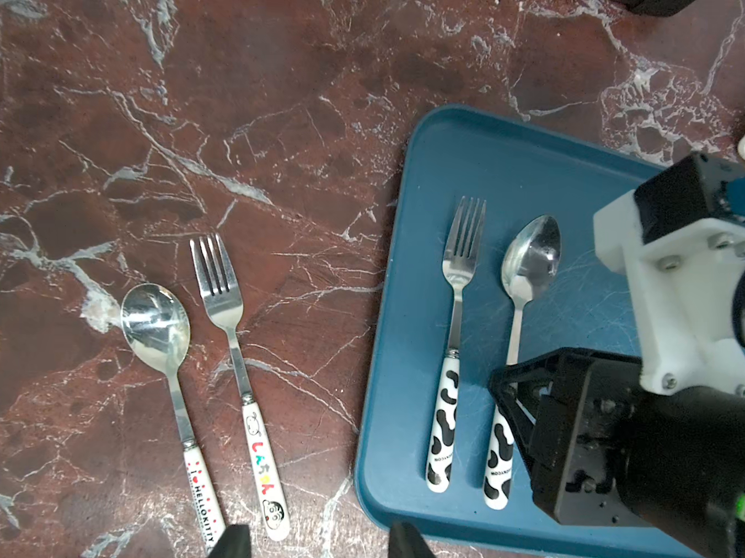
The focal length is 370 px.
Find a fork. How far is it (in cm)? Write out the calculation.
Location: (218, 282)
Opposite edges: (205, 236), (287, 535)
Apparent size = √((287 − 205)² + (535 − 236)²) = 310 px
Actual size ≈ 18.3 cm
Distance from the camera = focal length × actual size ÷ apparent size = 370 × 18.3 ÷ 310 = 21.8 cm
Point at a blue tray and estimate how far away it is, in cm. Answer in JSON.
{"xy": [475, 154], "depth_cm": 26.1}
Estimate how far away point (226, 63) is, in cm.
24.0
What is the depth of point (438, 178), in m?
0.256
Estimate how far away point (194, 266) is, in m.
0.234
